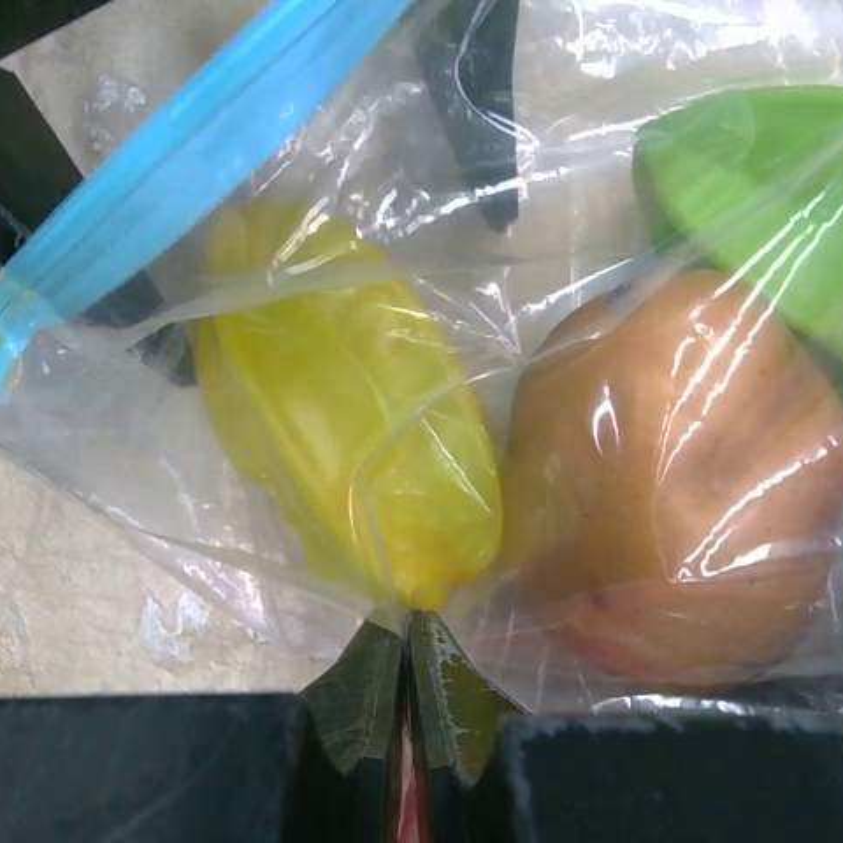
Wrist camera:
Question: In the camera image, is it false that the yellow fake fruit at [346, 413] isn't on the brown fruit at [677, 466]'s right?
Answer: No.

Question: To nest the yellow fake fruit at [346, 413] onto the brown fruit at [677, 466], which horizontal direction must the yellow fake fruit at [346, 413] move as the camera sees it: left or right?
Answer: Right.

